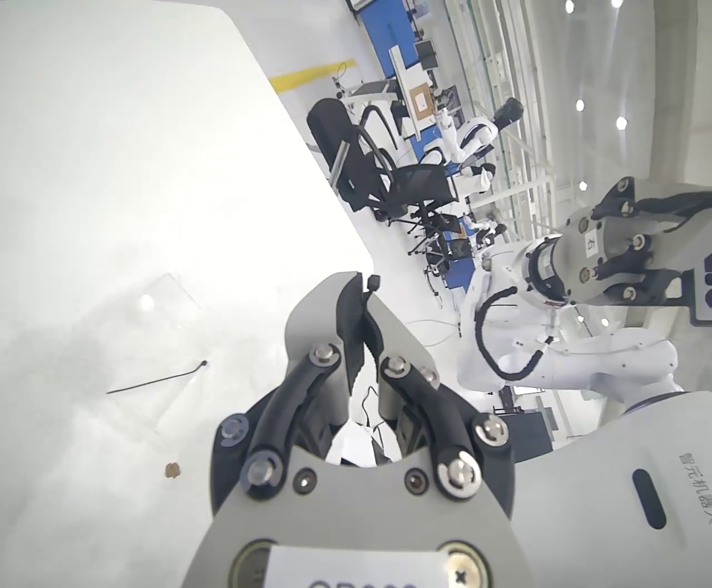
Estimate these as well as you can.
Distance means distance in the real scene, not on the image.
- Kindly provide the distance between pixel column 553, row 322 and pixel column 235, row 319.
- About 33.8 cm, straight-line.
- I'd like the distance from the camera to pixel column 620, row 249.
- Roughly 16.5 cm.
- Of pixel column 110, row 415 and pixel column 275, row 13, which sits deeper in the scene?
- It's pixel column 275, row 13.
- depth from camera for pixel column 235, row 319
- Roughly 30.3 cm from the viewpoint.
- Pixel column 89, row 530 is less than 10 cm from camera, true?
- no
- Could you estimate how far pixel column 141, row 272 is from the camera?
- Roughly 22.7 cm from the viewpoint.
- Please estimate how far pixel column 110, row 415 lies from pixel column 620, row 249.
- 37.4 cm
